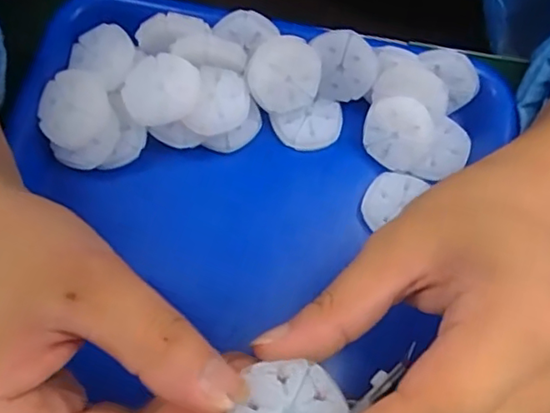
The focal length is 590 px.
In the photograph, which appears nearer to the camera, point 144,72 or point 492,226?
point 492,226

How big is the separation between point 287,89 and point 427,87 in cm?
7.0

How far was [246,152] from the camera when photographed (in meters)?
0.320

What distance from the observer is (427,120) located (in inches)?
11.60

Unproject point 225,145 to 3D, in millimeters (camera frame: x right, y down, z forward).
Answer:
(-26, -32, 305)

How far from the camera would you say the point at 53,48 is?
30.7 centimetres

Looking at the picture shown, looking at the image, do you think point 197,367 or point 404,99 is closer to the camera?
point 197,367

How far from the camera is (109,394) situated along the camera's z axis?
0.737 ft

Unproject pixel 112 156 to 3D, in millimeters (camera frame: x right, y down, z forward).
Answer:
(-82, -25, 296)

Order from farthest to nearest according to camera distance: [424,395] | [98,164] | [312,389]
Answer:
1. [98,164]
2. [312,389]
3. [424,395]

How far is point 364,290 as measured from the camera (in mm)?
200

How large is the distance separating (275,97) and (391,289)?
138 mm

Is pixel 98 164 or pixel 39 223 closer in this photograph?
pixel 39 223

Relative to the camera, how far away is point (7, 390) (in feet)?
0.562

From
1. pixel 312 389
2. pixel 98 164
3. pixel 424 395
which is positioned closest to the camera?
pixel 424 395

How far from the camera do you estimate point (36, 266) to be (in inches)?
7.27

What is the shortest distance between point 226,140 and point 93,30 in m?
0.091

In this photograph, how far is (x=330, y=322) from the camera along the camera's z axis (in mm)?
194

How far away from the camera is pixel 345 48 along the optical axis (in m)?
0.298

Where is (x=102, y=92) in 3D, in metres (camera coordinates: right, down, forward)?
(-0.085, -0.056, 0.288)

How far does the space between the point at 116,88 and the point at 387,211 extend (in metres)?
0.150

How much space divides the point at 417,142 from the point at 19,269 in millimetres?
196

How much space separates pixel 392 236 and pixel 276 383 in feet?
0.215
